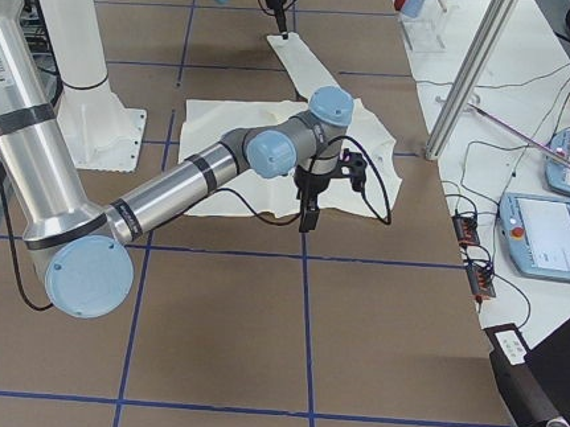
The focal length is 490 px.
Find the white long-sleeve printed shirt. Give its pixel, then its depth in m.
(204, 126), 1.512 m
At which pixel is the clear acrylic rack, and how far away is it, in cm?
(422, 19), 195.3 cm
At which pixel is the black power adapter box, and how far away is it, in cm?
(524, 390), 107.6 cm
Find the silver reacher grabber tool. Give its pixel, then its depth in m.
(549, 151), 1.581 m
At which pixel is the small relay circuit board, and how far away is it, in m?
(466, 228), 1.373 m
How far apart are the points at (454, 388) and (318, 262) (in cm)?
41.2
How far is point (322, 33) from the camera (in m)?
1.847
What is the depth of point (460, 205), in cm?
145.4
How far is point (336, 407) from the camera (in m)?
1.014
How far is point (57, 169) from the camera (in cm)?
62.6
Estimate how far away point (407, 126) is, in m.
1.530
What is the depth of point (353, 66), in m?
1.719
